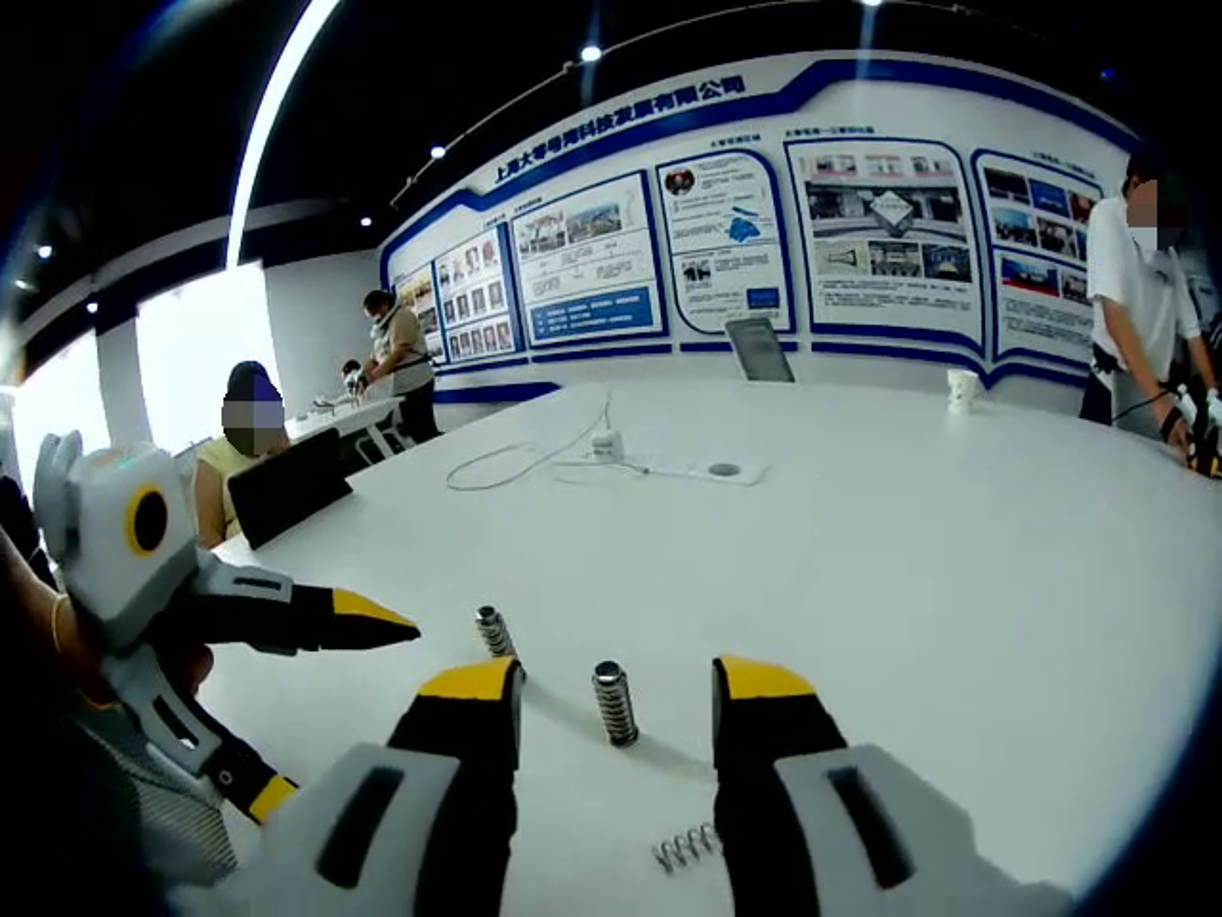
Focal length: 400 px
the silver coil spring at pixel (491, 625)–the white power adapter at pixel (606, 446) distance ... 368 mm
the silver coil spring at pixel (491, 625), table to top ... 57 mm
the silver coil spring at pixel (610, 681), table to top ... 57 mm
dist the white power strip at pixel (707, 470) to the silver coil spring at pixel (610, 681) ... 365 mm
